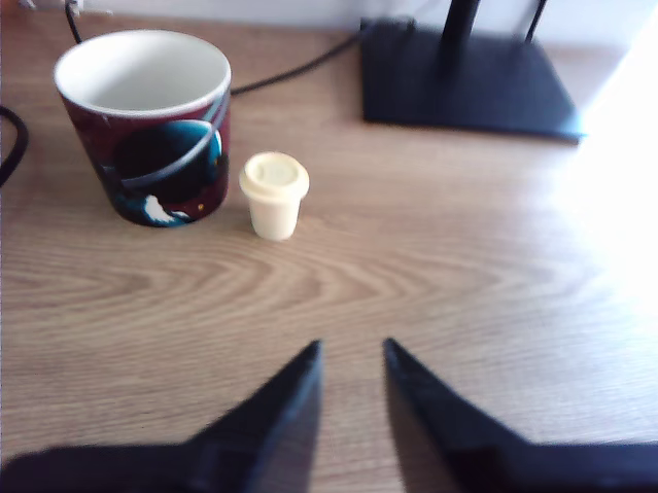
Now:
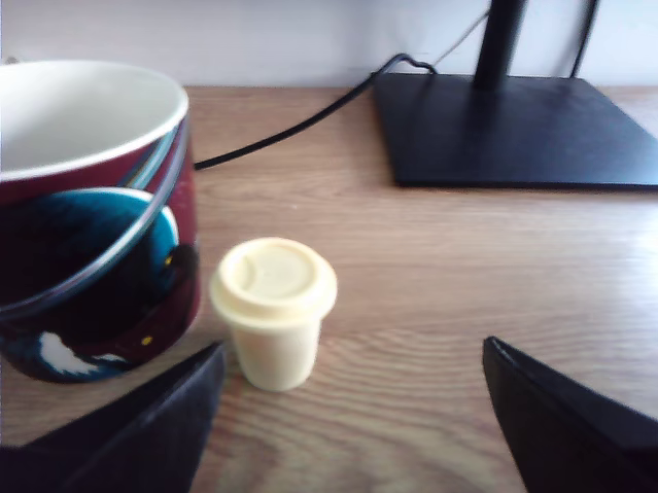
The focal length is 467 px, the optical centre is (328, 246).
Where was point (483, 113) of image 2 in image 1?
[442, 64]
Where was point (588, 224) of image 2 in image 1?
[491, 158]
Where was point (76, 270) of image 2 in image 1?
[172, 162]
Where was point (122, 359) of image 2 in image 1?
[187, 215]
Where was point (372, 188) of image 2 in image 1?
[347, 121]
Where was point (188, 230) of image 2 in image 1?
[226, 145]
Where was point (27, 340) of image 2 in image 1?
[138, 199]
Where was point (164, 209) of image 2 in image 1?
[216, 132]
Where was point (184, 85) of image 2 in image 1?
[207, 19]
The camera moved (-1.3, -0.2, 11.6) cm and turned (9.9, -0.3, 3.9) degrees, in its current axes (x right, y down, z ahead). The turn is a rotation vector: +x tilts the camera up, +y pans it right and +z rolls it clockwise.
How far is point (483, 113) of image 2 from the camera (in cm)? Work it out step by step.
Match in image 1: (442, 64)
Lens distortion: small
With the camera's turn undone = (442, 64) rotated by (-9.9, 0.3, -3.9) degrees = (429, 145)
Disparity in x = 429 − 483 = -54 px
Pixels from centre = 429 − 328 = 101 px
Depth = (focal length × move right − pixels from centre × move ahead) ÷ disparity = (467 × (-1.3) − 101 × 11.6) ÷ (-54) = (-607.1 − 1171.6) ÷ (-54) = -1778.7 ÷ (-54) = 32.9 cm
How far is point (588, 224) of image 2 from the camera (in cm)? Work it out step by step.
Match in image 1: (491, 158)
Lens distortion: small
With the camera's turn undone = (491, 158) rotated by (-9.9, 0.3, -3.9) degrees = (487, 229)
Disparity in x = 487 − 588 = -101 px
Pixels from centre = 487 − 328 = 159 px
Depth = (focal length × move right − pixels from centre × move ahead) ÷ disparity = (467 × (-1.3) − 159 × 11.6) ÷ (-101) = (-607.1 − 1844.4) ÷ (-101) = -2451.5 ÷ (-101) = 24.3 cm
